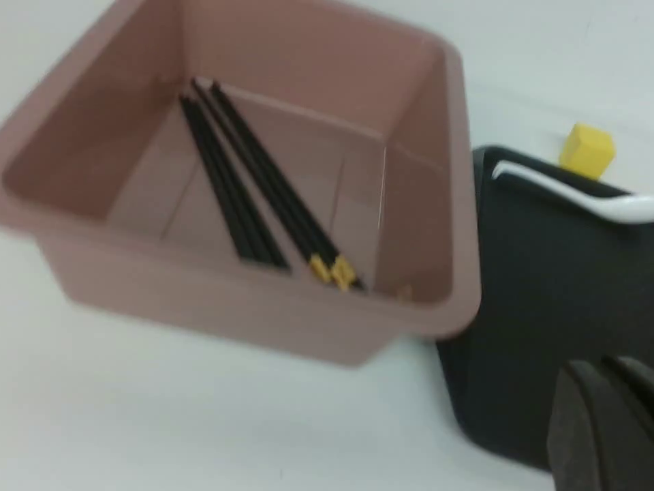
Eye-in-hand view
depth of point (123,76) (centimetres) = 38
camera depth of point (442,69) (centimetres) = 45
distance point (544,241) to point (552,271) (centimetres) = 3
